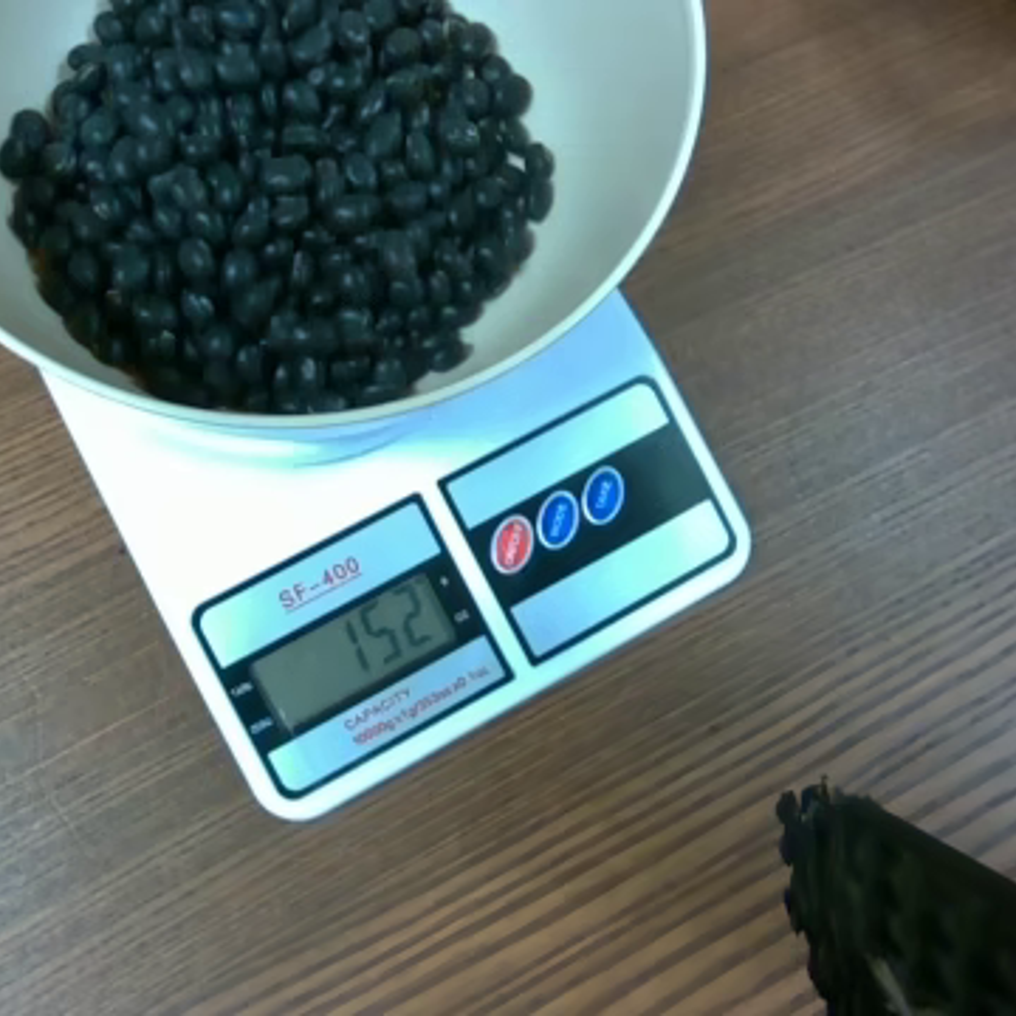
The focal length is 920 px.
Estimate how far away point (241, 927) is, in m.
0.243
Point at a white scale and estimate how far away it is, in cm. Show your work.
Position in the image: (393, 582)
Edges: (158, 611), (654, 353)
Apparent span = sqrt((654 - 158)**2 + (611 - 353)**2) = 559 px
Physical span ~ 15.2 cm
Depth = focal length * physical span / apparent span = 920 * 15.2 / 559 = 25.0 cm
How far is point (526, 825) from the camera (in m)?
0.253
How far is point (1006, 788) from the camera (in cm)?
26.4
